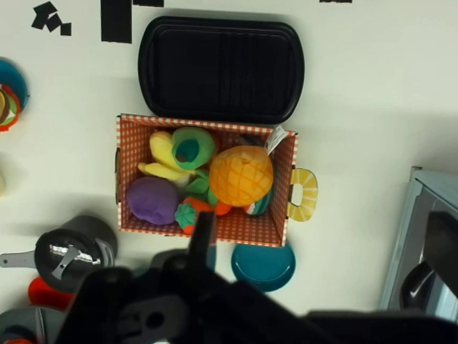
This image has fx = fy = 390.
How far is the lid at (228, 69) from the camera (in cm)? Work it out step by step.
Physical size: about 26.0 cm
Edge pixels: (138, 65), (303, 74)
Size in pixels = sqrt((303 - 138)^2 + (74 - 65)^2) = 165 px
Depth = focal length * physical size / size in pixels = 390 * 26.0 / 165 = 61.5 cm
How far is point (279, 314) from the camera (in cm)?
8.8
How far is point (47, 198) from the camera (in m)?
0.692
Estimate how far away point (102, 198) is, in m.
0.689
